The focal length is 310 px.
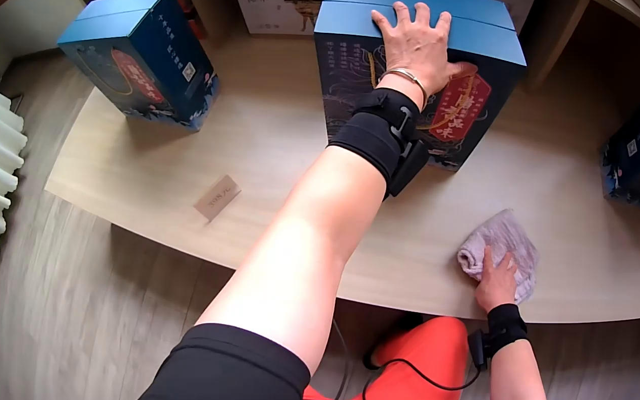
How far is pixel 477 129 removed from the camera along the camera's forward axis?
1.602 feet

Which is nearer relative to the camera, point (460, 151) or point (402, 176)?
point (402, 176)

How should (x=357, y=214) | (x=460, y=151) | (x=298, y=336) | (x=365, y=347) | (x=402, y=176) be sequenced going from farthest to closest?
(x=365, y=347)
(x=460, y=151)
(x=402, y=176)
(x=357, y=214)
(x=298, y=336)

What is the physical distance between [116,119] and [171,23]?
1.459 feet

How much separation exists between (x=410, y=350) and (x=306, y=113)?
643 mm

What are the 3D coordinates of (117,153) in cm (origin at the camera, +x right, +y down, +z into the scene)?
(-58.4, -12.4, 74.9)

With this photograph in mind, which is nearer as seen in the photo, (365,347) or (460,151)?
(460,151)

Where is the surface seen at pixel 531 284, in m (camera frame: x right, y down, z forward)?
(0.464, 0.195, 0.541)

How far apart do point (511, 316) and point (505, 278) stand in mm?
100

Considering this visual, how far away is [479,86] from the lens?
1.298 feet

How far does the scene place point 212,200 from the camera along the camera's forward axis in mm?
636

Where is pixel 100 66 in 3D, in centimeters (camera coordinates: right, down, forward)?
(-49.8, -29.6, 52.4)

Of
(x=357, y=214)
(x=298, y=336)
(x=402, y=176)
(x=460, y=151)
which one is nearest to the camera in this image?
(x=298, y=336)

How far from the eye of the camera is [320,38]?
0.38 metres

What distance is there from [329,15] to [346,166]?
0.826 feet

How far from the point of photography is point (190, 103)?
2.196 ft

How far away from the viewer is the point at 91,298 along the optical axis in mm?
1037

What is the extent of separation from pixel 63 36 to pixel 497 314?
106.3 cm

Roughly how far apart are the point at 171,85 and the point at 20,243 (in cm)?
162.3

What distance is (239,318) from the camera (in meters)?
0.18

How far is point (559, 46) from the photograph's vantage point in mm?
533

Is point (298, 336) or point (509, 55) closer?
point (298, 336)

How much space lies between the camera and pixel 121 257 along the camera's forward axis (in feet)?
3.54
